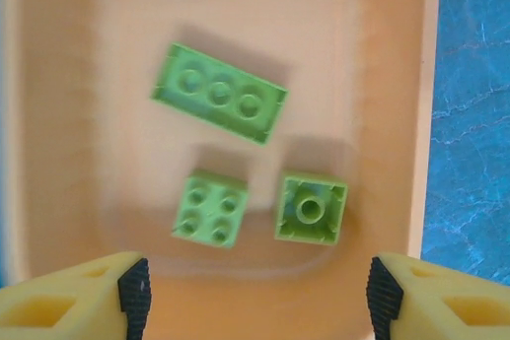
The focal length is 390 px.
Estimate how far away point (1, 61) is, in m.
0.143
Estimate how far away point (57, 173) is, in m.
0.173
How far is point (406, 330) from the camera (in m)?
0.072
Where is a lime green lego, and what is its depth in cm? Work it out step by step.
Position in the image: (197, 84)
Endpoints: (162, 69), (276, 118)
Span in the image = sqrt((276 - 162)^2 + (118 - 69)^2) = 124 px
Real span ≈ 6.3 cm
Distance = focal length * real span / span in the image = 390 * 6.3 / 124 = 19.8 cm
